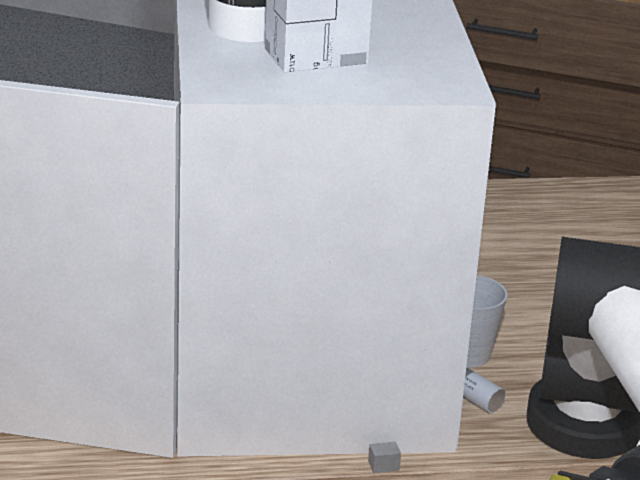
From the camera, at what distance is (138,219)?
1764mm

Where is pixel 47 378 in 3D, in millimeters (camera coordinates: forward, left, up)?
(1885, 304, -155)

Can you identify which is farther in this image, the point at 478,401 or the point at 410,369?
the point at 478,401

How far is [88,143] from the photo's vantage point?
173.0 cm

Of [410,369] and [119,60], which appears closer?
[410,369]

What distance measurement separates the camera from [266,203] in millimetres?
1764

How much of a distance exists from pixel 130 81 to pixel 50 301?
2.704 m

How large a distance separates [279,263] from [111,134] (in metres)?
0.230

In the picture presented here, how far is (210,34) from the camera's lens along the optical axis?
1857 millimetres

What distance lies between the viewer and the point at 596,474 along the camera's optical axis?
1.530 meters

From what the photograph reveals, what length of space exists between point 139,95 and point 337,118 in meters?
2.746

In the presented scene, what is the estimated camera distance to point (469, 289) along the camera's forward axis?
1.840 meters

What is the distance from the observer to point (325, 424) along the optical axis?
6.276 ft

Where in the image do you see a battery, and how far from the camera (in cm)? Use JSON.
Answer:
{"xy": [483, 392], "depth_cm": 200.8}

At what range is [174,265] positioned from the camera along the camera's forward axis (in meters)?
1.784

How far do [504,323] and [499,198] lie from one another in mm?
346

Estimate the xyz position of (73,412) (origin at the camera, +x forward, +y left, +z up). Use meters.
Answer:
(1.902, 0.278, -0.194)
